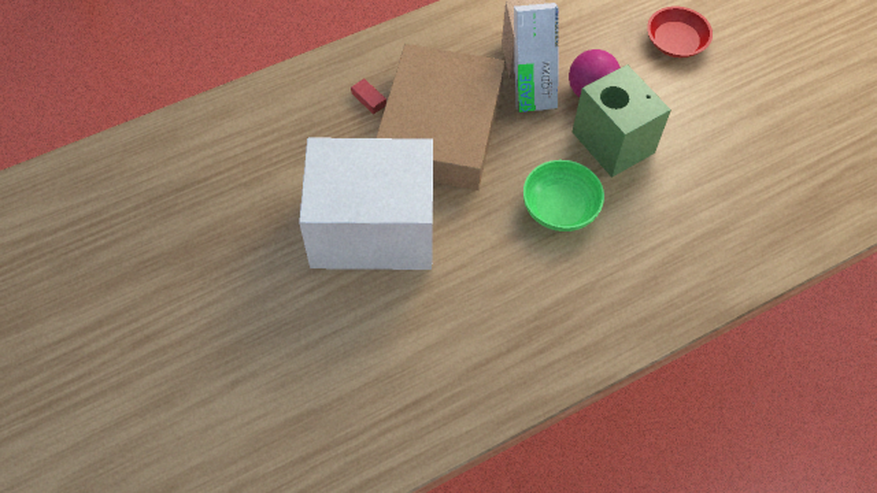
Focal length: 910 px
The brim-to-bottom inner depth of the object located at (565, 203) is 22 mm.
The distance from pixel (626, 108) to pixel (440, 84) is 198 mm.
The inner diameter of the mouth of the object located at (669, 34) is 68 mm.
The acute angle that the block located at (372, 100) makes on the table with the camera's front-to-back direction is 43 degrees.
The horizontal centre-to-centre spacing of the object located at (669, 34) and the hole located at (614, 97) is 175 mm.
